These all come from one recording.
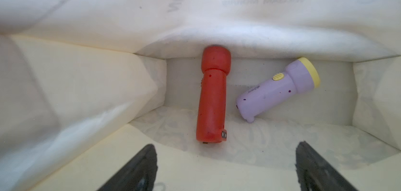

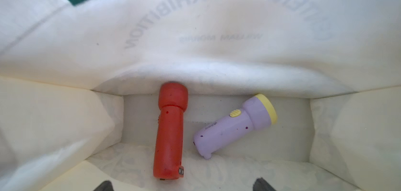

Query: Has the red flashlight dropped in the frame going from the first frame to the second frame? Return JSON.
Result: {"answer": "yes"}
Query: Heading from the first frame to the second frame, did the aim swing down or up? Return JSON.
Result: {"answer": "up"}
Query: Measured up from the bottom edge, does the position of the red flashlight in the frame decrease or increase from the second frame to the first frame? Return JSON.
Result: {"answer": "increase"}
